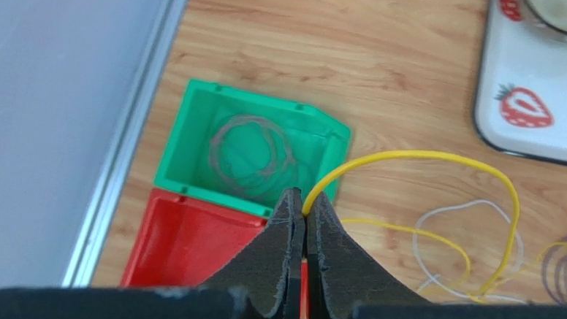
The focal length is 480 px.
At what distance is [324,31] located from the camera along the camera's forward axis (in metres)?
0.581

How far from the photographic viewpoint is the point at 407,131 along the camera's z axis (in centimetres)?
54.7

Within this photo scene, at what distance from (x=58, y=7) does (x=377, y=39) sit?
35.3 cm

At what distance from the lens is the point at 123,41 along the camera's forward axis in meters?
0.609

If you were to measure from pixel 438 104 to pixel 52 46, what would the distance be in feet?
1.390

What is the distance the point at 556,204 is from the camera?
509mm

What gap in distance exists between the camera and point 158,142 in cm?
58.8

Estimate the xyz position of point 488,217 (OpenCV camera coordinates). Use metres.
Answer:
(0.229, 0.064, 0.518)

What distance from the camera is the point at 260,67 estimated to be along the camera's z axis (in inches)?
23.03

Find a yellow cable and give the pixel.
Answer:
[515, 210]

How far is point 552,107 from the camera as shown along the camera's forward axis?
0.523 metres

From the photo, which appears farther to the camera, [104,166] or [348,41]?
[104,166]

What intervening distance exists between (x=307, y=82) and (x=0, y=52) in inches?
12.43

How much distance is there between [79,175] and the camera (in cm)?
59.7

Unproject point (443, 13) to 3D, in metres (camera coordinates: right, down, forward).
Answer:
(0.196, -0.179, 0.562)

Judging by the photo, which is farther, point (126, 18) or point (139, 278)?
point (126, 18)

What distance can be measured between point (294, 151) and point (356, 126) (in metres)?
0.080

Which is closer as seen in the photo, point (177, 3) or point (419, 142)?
point (419, 142)
